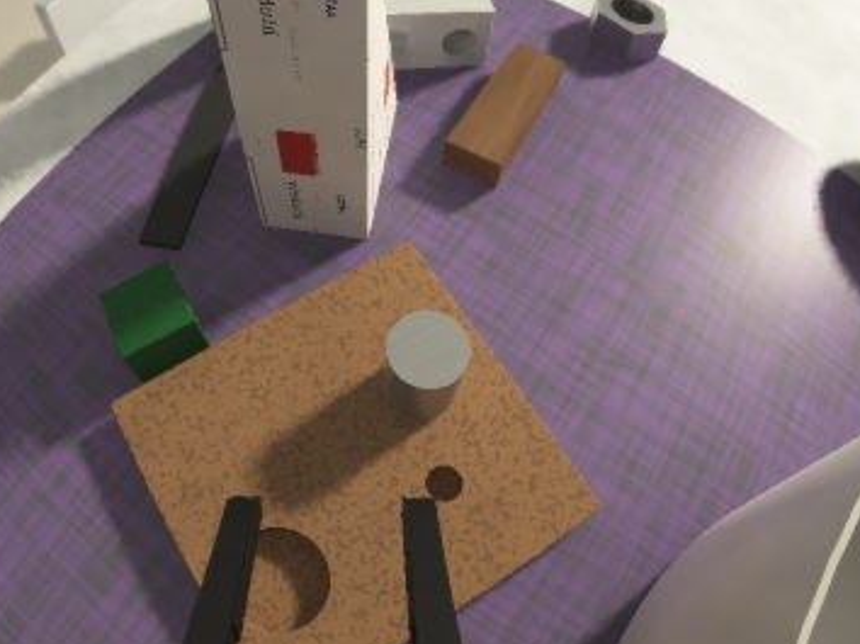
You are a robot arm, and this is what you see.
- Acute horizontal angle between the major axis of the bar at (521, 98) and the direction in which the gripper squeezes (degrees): 59
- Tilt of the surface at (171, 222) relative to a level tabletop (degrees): 1
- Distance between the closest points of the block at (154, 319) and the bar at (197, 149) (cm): 2.1
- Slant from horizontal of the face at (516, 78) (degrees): 0
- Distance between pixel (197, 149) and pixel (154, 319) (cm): 9.7
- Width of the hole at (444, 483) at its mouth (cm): 1.2
